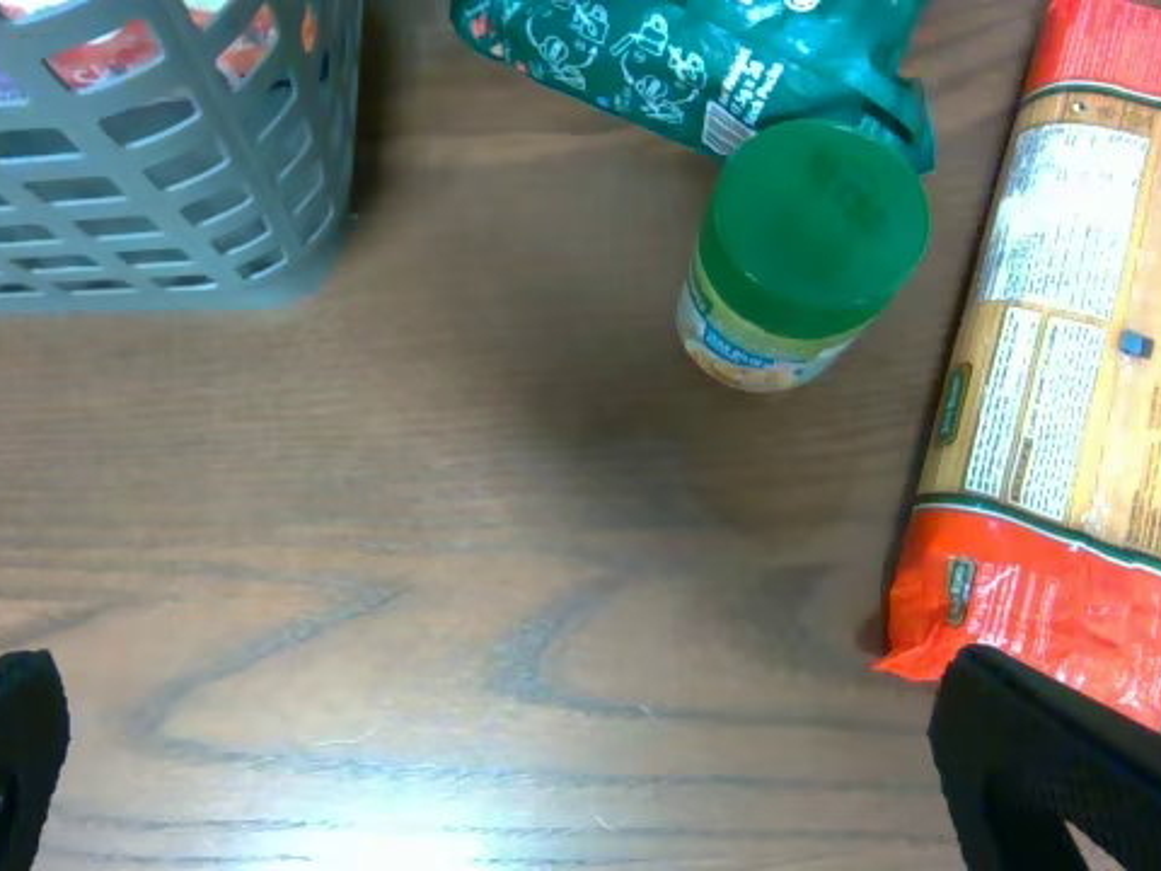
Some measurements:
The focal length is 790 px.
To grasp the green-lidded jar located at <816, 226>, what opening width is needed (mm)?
Around 59 millimeters.

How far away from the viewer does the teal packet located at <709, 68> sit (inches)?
Around 11.1 inches.

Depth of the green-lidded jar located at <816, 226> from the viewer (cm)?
Around 23.7 centimeters.

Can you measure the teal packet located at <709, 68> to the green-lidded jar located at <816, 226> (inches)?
Around 3.3 inches.

